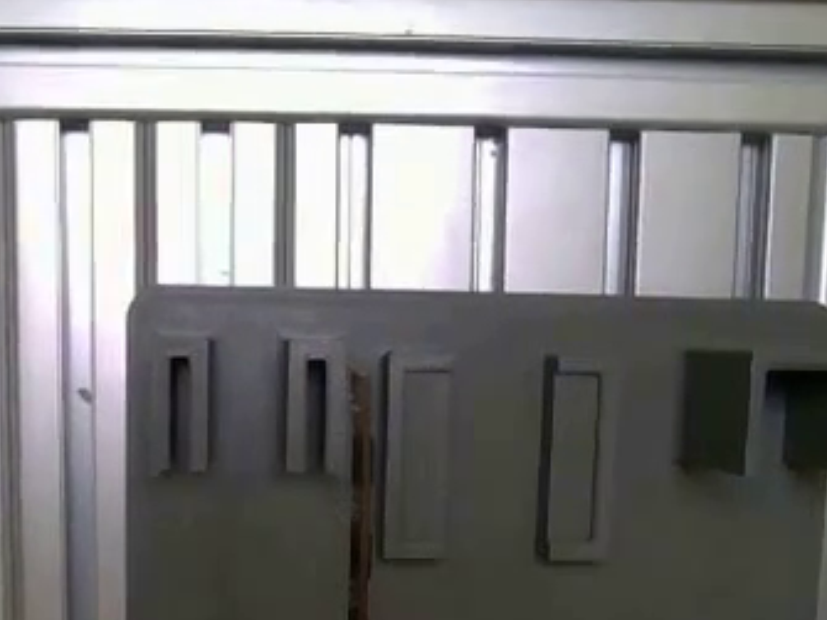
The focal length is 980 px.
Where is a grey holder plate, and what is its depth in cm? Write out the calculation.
Position in the image: (586, 537)
Edges: (129, 513), (818, 563)
Span in the image = √((818 - 129)² + (563 - 513)²) = 691 px
Actual span ≈ 20.5 cm
Distance from the camera = focal length · actual span / span in the image = 980 · 20.5 / 691 = 29.1 cm
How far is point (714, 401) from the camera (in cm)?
26.2
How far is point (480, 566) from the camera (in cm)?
28.3
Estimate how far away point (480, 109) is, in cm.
27.8
